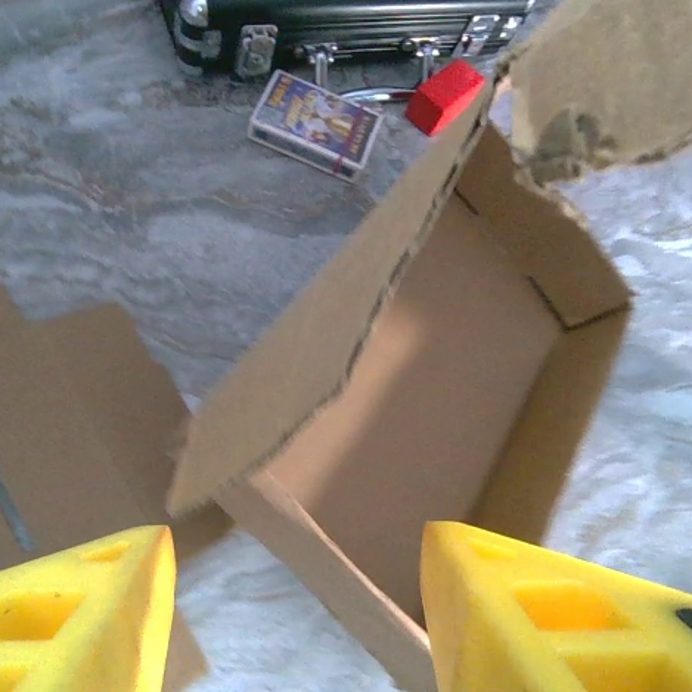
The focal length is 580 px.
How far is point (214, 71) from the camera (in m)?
0.430
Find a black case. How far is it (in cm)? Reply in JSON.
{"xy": [248, 28], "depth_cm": 40.1}
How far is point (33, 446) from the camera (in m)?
0.310
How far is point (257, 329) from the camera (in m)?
0.368
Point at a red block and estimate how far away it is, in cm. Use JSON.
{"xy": [449, 93], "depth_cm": 44.9}
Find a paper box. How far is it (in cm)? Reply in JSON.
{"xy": [422, 388], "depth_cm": 35.8}
